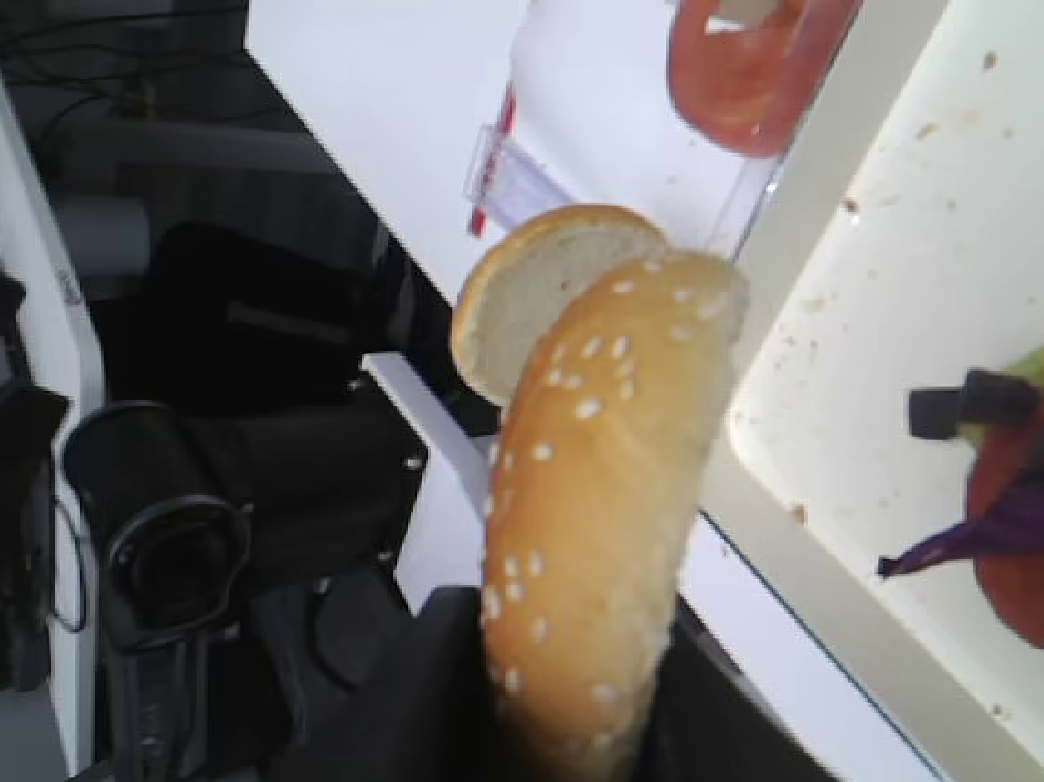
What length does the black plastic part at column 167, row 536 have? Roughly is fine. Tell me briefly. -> It's about 12 cm long.
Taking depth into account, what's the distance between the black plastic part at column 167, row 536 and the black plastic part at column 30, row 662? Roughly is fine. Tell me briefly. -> Roughly 75 cm in a straight line.
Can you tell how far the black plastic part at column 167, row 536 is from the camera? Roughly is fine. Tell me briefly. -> Depth: 40 cm.
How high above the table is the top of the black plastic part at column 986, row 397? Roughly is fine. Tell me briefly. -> It reaches 2 cm.
